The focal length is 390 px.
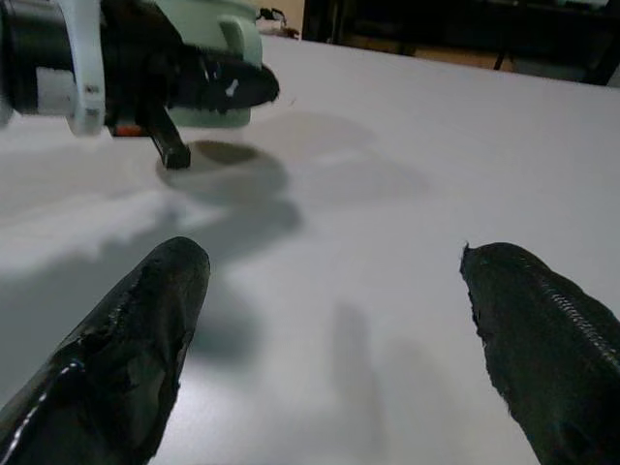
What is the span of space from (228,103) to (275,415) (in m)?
0.166

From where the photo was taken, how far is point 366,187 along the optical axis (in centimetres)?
29.6

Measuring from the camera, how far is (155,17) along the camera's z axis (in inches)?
7.72

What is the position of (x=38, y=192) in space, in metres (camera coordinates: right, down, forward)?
(-0.173, -0.022, 0.248)

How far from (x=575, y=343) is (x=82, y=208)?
10.14 inches

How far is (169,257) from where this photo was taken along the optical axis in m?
0.085

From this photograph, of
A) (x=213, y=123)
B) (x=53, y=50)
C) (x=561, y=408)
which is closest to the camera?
(x=561, y=408)

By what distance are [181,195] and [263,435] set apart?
0.552 ft

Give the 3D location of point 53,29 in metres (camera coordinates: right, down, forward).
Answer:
(-0.109, -0.084, 0.166)

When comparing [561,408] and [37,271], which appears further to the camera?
[37,271]

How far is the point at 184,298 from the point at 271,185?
20.6 cm

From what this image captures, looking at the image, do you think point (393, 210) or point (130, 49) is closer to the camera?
point (130, 49)

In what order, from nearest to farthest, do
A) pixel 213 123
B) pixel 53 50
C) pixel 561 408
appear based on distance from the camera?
pixel 561 408 < pixel 53 50 < pixel 213 123

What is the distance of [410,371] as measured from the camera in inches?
7.03

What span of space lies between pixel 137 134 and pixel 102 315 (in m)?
0.181

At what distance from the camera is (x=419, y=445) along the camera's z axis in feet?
0.502

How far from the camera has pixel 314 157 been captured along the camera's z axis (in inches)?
12.72

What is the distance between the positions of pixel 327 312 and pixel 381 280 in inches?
1.55

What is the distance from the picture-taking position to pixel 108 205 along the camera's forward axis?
24.7 cm

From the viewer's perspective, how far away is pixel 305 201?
274 mm

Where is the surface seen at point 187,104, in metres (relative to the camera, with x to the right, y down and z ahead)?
(-0.067, -0.068, 0.216)

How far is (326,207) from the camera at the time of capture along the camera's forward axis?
27.0 cm
